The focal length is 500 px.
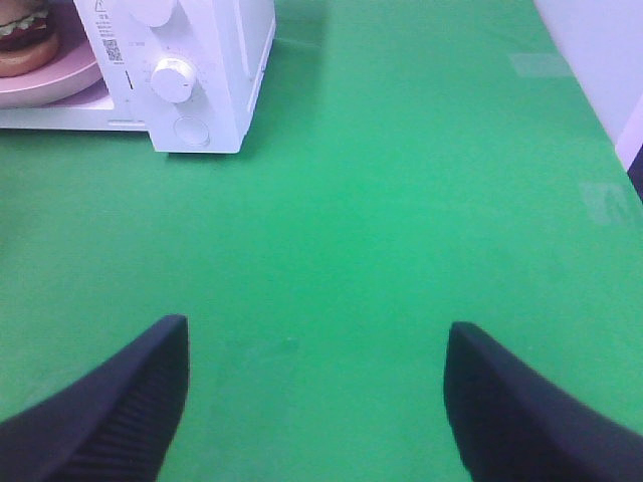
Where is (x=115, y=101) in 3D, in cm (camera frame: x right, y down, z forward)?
(-19.9, -11.6, 48.5)

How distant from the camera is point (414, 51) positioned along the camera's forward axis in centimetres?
67.0

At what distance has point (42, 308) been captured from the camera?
41.7cm

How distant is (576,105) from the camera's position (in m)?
0.582

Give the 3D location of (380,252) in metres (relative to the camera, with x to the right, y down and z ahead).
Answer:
(0.051, 0.026, 0.446)

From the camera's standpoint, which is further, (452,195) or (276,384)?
(452,195)

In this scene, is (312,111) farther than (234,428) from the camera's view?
Yes

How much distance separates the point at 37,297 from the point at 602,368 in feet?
1.466

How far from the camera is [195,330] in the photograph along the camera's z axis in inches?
15.73

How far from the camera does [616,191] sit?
0.490 m

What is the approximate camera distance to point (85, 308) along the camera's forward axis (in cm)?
41.6

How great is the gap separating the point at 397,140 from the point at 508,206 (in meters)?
0.140

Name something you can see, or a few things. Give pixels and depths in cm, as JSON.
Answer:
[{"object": "burger", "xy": [22, 40], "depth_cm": 54.2}, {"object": "microwave", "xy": [222, 59], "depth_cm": 44.6}, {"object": "pale wall", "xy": [604, 59], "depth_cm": 56.3}]

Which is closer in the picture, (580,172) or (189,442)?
(189,442)

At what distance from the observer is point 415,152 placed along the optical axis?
0.536 meters

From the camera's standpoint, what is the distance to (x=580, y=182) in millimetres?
500

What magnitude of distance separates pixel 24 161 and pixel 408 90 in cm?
44.0

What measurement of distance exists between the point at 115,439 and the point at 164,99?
17.79 inches
